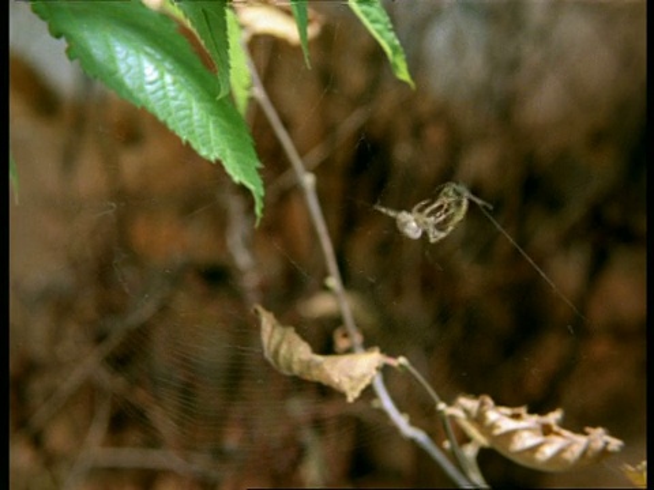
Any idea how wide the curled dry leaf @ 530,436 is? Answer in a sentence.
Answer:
The span of the curled dry leaf @ 530,436 from edge to edge is 0.4 inches.
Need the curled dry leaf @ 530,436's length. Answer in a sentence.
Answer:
The overall length of the curled dry leaf @ 530,436 works out to 1.2 inches.
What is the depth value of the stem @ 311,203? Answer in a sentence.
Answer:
The camera is separated from the stem @ 311,203 by 8.9 inches.
